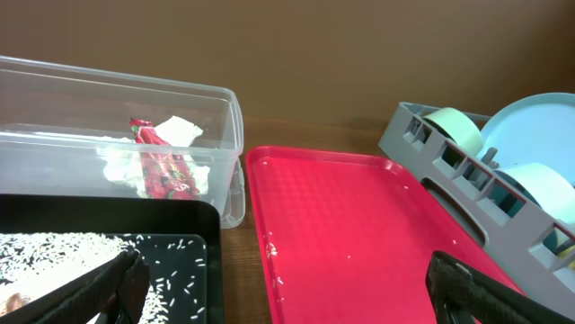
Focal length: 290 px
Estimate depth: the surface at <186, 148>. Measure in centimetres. 26.9 centimetres
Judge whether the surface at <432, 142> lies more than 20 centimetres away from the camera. Yes
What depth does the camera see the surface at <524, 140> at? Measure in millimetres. 521 millimetres
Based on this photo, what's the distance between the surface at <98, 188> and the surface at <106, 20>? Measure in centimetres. 35.0 centimetres
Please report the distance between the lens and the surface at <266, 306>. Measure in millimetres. 269 millimetres
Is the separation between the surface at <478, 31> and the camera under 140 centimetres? Yes
